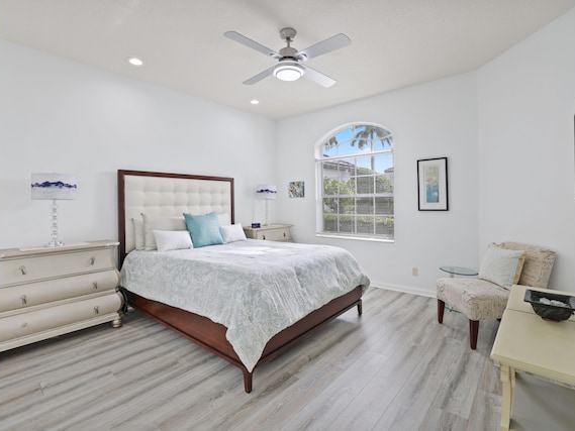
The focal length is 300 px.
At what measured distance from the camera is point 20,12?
8.22ft

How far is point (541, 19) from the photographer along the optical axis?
2521mm

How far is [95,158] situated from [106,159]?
0.11 m

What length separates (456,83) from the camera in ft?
11.8

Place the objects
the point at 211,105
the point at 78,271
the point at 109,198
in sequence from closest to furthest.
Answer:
the point at 78,271 < the point at 109,198 < the point at 211,105

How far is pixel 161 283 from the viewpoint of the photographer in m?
2.92

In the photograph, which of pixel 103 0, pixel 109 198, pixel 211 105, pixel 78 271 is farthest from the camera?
pixel 211 105

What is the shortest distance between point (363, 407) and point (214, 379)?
108cm

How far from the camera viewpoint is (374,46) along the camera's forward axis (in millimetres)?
2938

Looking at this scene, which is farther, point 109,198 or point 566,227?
point 109,198

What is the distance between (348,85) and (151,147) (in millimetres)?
2689

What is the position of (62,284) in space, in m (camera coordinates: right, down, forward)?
(-2.07, 0.63, 2.83)

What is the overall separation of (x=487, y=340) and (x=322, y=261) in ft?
5.38

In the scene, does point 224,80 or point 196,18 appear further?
point 224,80

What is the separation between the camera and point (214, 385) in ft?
7.09

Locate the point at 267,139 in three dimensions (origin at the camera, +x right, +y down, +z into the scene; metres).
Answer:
(-0.36, -1.39, 5.46)

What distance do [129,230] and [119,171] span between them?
0.71 m

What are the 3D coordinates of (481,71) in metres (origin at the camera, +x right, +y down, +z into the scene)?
(2.26, -1.68, 3.37)

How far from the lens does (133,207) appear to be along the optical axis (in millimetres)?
3660

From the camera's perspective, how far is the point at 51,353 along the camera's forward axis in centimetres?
265

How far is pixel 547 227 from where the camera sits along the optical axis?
106 inches

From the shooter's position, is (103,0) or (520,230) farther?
(520,230)

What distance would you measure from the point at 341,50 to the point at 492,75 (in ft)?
5.73
